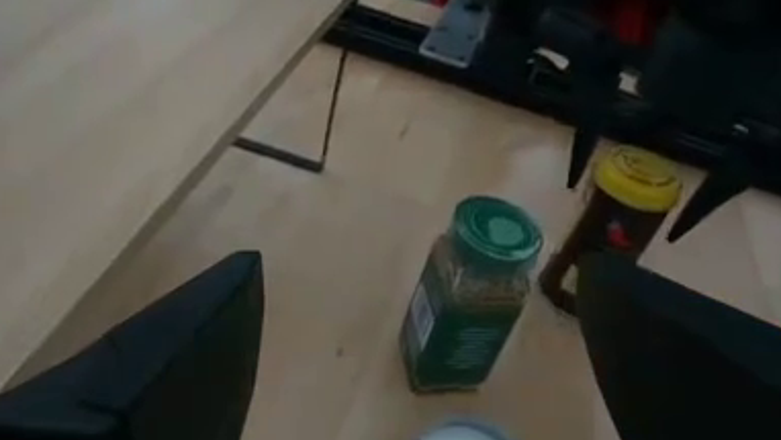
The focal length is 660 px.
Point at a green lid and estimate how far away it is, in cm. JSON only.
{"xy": [495, 232], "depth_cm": 31.3}
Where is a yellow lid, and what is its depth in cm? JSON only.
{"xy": [636, 177], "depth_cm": 37.5}
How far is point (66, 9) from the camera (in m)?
0.32
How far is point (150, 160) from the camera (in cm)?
23.7
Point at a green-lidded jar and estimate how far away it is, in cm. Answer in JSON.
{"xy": [473, 287], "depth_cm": 31.4}
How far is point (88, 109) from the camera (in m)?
0.26
